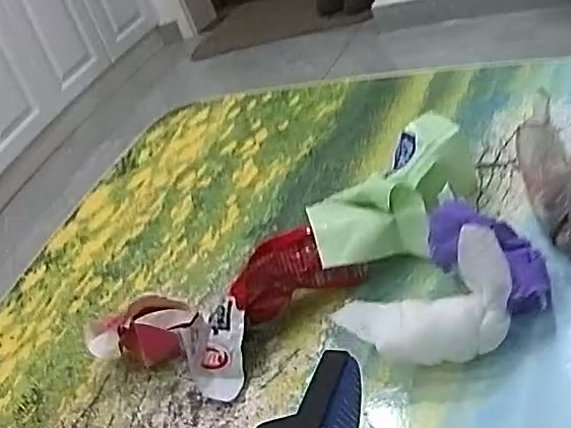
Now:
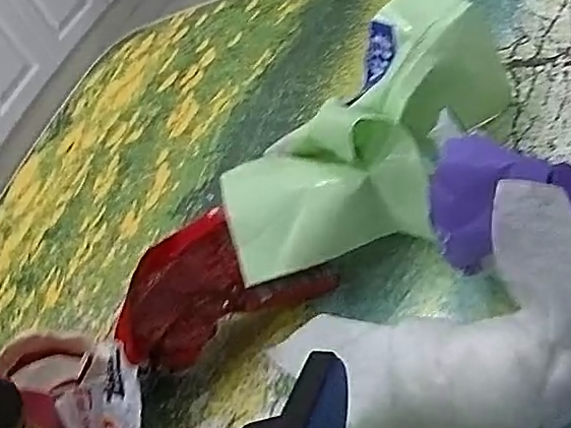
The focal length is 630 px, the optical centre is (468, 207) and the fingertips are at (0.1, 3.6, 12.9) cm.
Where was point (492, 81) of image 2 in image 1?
[467, 174]
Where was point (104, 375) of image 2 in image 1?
[210, 320]
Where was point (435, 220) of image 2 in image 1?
[430, 240]
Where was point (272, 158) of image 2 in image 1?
[333, 203]
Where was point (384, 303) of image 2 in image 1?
[394, 290]
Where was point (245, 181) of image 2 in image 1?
[320, 213]
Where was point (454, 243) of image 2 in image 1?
[438, 252]
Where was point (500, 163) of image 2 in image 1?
[467, 211]
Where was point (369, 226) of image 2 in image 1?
[391, 245]
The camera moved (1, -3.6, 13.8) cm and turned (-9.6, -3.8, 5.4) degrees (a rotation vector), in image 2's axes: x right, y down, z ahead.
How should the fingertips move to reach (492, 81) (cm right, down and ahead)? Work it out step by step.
In image 1: (467, 174)
Lens distortion: too large to triangulate
Depth by eye ~ 19.9 cm
Right of the camera = (x - centre x) * depth / focal length = (492 - 468) * 19.9 / 630 = 0.8 cm
Down from the camera = (y - centre y) * depth / focal length = (81 - 207) * 19.9 / 630 = -4.0 cm
From the fingertips = (right, down, depth) - fingertips = (0.8, -4.0, 19.9) - (0.1, 3.6, 12.9) = (0.7, -7.6, 7.0) cm
Between the fingers? no
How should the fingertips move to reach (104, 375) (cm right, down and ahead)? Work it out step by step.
In image 1: (210, 320)
Lens distortion: too large to triangulate
Depth by eye ~ 16.6 cm
Right of the camera ~ -11.3 cm
Down from the camera ~ 5.2 cm
From the fingertips = (right, down, depth) - fingertips = (-11.3, 5.2, 16.6) - (0.1, 3.6, 12.9) = (-11.4, 1.6, 3.7) cm
Between the fingers? no
